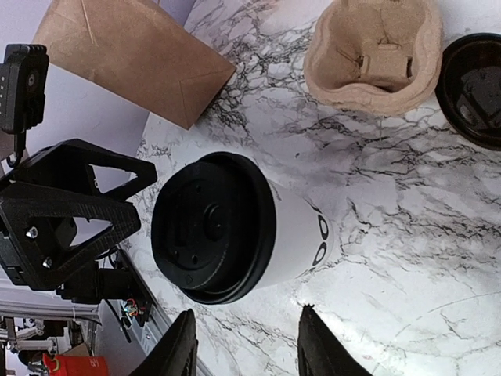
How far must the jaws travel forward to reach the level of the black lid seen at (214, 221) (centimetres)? 5.1 centimetres from the fingertips.
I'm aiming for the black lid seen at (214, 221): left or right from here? My answer: left.
